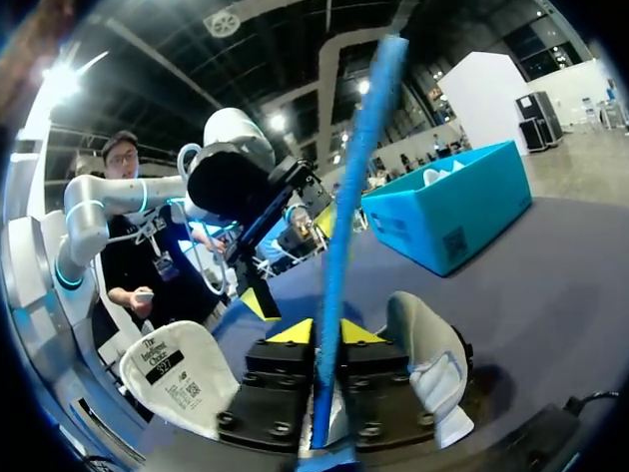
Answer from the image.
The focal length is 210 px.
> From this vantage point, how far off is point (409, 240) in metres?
0.36 m
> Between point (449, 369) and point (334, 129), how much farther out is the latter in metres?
6.74 m
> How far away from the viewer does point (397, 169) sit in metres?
6.39 m
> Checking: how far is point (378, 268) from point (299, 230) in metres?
2.70 m
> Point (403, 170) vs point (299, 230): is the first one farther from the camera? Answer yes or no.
Yes
